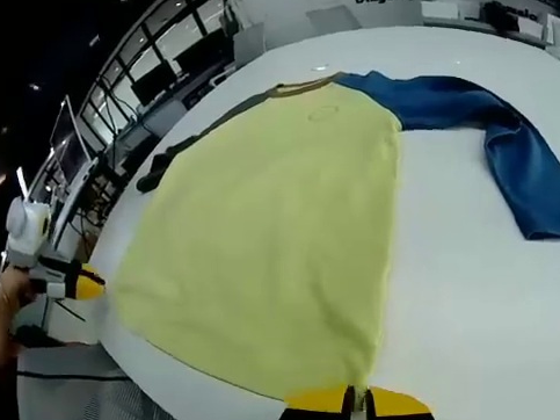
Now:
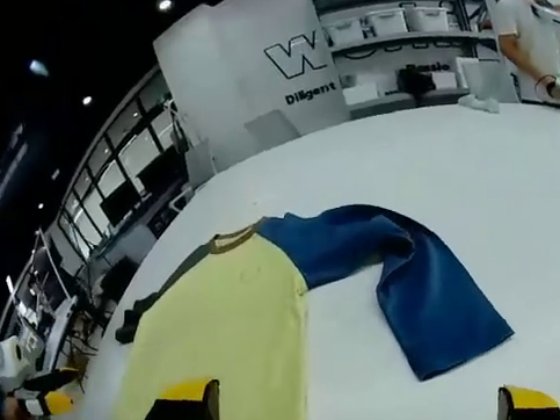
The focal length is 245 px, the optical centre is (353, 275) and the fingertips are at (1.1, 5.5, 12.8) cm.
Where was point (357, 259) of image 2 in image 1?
[459, 117]
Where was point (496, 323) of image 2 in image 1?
out of view
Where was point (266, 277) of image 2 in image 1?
[346, 115]
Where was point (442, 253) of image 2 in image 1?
[540, 143]
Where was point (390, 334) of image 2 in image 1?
[494, 188]
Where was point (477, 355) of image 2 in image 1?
out of view
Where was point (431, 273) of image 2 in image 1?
[533, 153]
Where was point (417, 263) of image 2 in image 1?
[520, 140]
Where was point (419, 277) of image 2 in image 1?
[522, 152]
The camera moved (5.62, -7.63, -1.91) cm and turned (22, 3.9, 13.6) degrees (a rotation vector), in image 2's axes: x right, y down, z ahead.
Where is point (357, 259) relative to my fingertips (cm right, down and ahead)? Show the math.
Match in image 1: (459, 117)
Lens distortion: too large to triangulate
Depth by eye ≈ 26.7 cm
Right of the camera = (x − centre x) × depth / focal length = (357 − 353) × 26.7 / 245 = 0.4 cm
Down from the camera = (y − centre y) × depth / focal length = (259 − 275) × 26.7 / 245 = -1.7 cm
Offset = (right, down, depth) − fingertips = (0.4, -1.7, 26.7) − (1.1, 5.5, 12.8) = (-0.7, -7.2, 13.9) cm
If I closed now, would that point be between the fingertips? no
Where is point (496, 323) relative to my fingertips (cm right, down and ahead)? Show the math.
Match in image 1: out of view, so can't triangulate
Depth by eye ≈ 17.8 cm
Right of the camera ≈ 12.0 cm
Down from the camera ≈ 4.0 cm
Offset = (right, down, depth) − fingertips = (12.0, 4.0, 17.8) − (1.1, 5.5, 12.8) = (10.9, -1.5, 5.0) cm
If I closed now, would that point be between the fingertips? no
